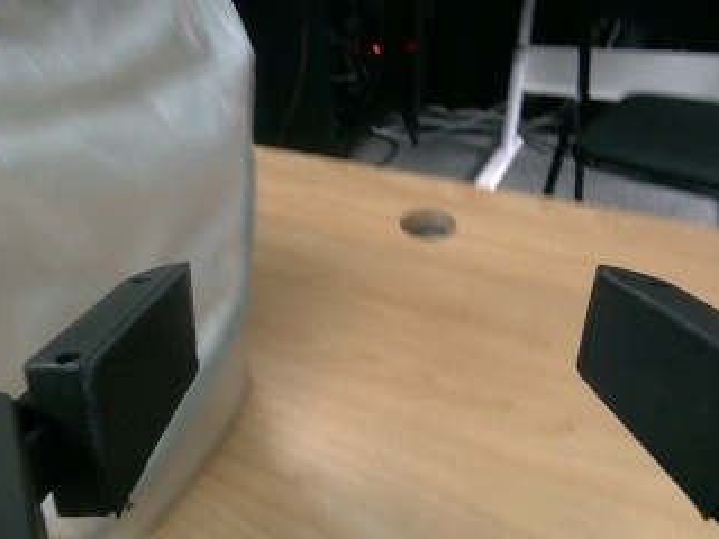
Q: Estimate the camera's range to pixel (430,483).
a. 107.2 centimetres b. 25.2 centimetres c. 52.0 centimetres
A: b
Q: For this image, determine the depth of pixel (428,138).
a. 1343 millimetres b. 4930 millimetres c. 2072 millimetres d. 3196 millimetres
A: c
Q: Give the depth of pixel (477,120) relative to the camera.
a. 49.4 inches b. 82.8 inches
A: b
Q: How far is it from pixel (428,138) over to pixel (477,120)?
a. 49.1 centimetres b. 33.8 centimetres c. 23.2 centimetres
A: c
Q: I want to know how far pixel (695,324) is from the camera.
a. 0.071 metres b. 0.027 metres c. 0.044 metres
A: a
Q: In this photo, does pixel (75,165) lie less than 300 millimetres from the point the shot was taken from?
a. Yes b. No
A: a
